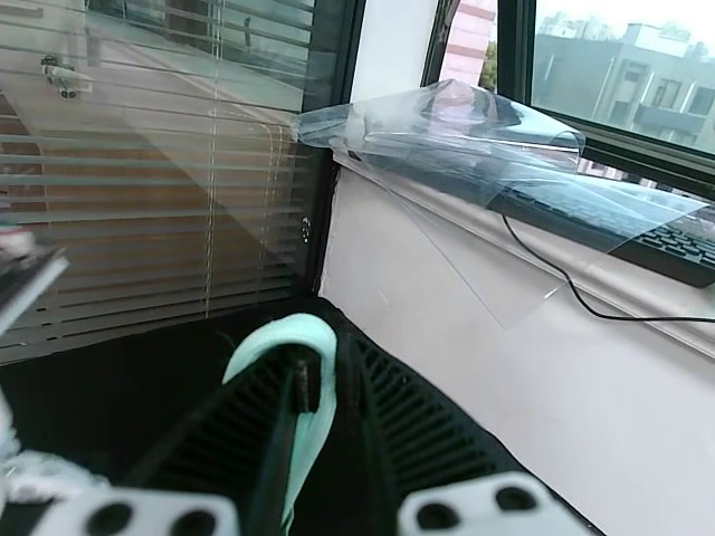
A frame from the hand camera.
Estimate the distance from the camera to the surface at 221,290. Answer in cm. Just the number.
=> 76.4
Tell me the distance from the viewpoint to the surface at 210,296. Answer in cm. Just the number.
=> 75.6
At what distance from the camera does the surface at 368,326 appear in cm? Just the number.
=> 76.9
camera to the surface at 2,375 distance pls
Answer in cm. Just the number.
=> 56.9
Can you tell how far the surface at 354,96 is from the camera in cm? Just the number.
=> 71.6
